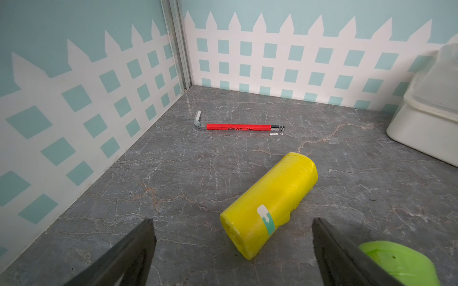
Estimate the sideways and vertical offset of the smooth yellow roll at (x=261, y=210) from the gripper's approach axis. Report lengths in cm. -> To center the smooth yellow roll at (x=261, y=210) on the tool axis, the gripper moves 3.1 centimeters right and 4.5 centimeters down.
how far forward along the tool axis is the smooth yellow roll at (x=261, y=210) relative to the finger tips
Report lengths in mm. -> The smooth yellow roll at (x=261, y=210) lies ahead of the gripper tips, along the gripper axis, by 52 millimeters.
